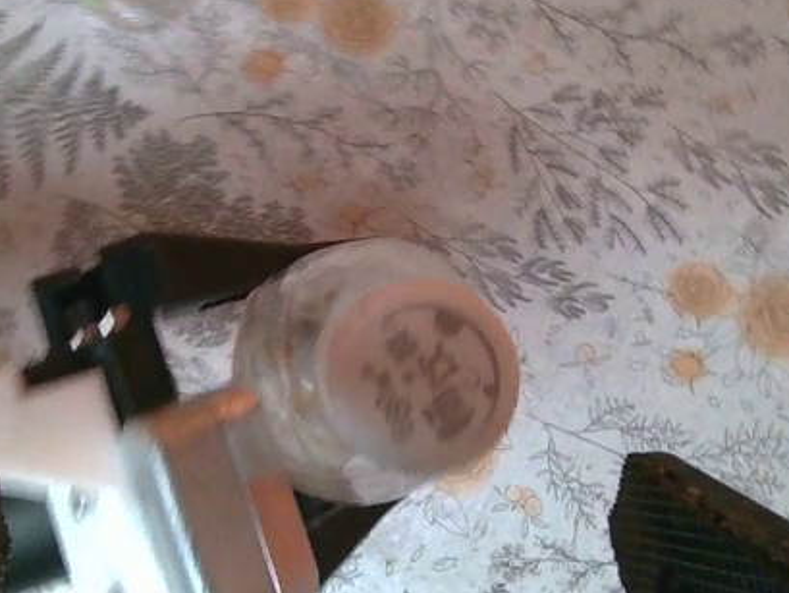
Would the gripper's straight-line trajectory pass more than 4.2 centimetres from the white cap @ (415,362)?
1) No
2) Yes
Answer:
1) No
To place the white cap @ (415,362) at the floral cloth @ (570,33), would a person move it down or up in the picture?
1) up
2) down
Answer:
1) up
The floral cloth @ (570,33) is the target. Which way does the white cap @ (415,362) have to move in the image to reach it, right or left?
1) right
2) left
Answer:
1) right
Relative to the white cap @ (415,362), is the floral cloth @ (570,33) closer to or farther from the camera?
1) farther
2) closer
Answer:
1) farther
